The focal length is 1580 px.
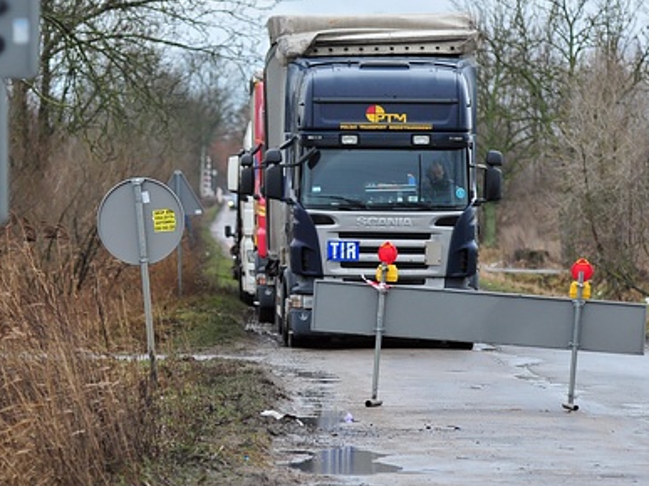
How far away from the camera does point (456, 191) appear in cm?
2179

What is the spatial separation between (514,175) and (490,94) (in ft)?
14.2

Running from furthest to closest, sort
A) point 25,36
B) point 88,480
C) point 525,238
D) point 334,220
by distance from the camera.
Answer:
point 525,238
point 334,220
point 88,480
point 25,36

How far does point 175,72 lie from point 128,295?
183 inches

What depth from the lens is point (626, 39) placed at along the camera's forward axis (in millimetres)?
50164

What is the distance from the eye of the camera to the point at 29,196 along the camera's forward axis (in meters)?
25.9

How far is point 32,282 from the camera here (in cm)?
1149

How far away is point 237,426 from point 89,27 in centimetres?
1311

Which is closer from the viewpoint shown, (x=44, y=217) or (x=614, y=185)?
(x=44, y=217)

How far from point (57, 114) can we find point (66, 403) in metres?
16.1

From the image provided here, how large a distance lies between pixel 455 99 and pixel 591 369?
4.18 meters

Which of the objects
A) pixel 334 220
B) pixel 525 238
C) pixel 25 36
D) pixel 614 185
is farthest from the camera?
pixel 525 238

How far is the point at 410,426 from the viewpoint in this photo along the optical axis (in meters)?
14.0

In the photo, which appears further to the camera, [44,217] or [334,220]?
[44,217]

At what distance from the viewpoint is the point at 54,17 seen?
23942 mm

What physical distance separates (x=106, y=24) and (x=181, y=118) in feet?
32.3

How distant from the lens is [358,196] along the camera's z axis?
21582 mm

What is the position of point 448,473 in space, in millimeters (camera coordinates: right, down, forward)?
(876, 1635, 11314)

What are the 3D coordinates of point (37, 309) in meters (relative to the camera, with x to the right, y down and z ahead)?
(-2.00, 0.46, 10.97)

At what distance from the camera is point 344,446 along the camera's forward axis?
1266 centimetres

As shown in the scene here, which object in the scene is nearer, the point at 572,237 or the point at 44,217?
the point at 44,217

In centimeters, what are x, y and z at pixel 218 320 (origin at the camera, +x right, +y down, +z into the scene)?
(-186, 138, 2784)

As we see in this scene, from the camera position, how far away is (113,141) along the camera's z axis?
27.5 meters
